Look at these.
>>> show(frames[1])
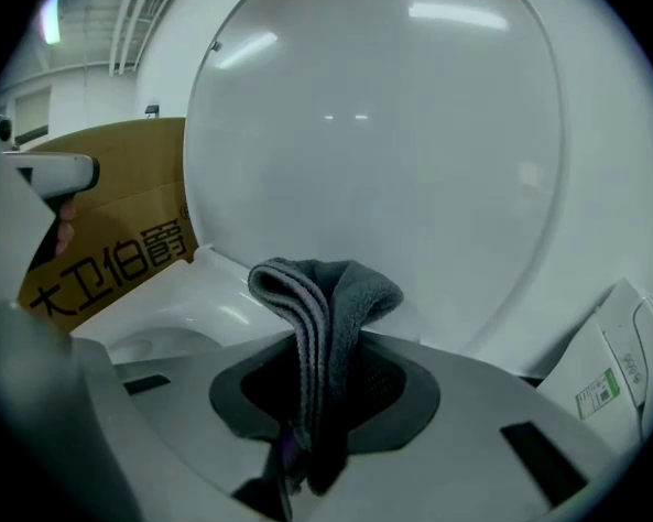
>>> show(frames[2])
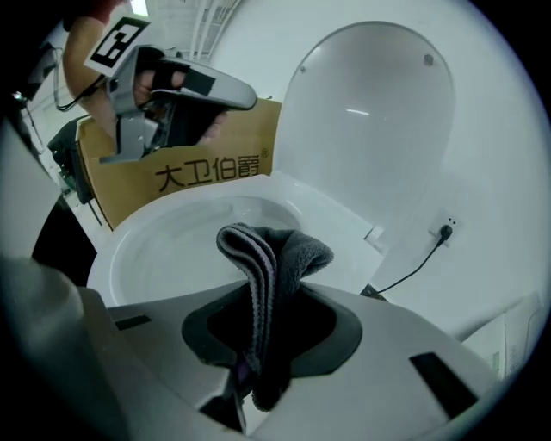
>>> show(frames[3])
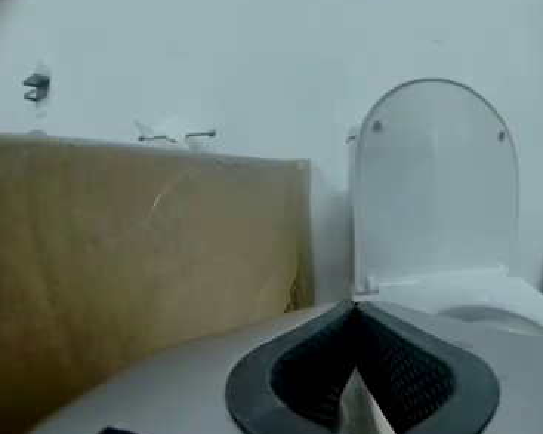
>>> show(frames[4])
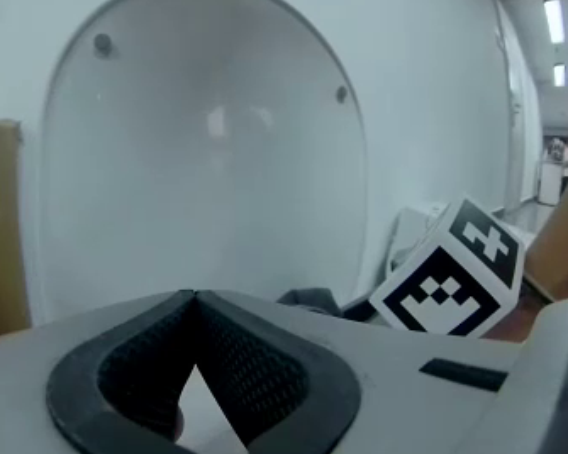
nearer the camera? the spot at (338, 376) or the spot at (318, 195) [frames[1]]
Between the spot at (338, 376) and the spot at (318, 195), the lens is nearest to the spot at (338, 376).
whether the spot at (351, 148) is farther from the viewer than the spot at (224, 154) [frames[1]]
No.
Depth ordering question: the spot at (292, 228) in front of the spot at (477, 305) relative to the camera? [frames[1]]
No.
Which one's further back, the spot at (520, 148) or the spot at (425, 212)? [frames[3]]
Of the spot at (520, 148) and the spot at (425, 212), the one with the larger depth is the spot at (520, 148).
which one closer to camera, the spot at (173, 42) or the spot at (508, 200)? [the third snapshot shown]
Depth-wise, of the spot at (173, 42) and the spot at (508, 200), the nearer is the spot at (508, 200).
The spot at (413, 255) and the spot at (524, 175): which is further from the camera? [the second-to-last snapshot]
Of the spot at (413, 255) and the spot at (524, 175), the more remote from the camera is the spot at (524, 175).
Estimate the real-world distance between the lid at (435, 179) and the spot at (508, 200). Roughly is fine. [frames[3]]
In the real scene, the lid at (435, 179) and the spot at (508, 200) are separated by 18 cm, point to point.
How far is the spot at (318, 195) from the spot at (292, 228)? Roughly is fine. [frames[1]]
Measured point to point, the spot at (318, 195) and the spot at (292, 228) are 4 cm apart.
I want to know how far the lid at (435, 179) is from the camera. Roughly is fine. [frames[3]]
Along the camera's viewing axis, the lid at (435, 179) is 33 cm out.
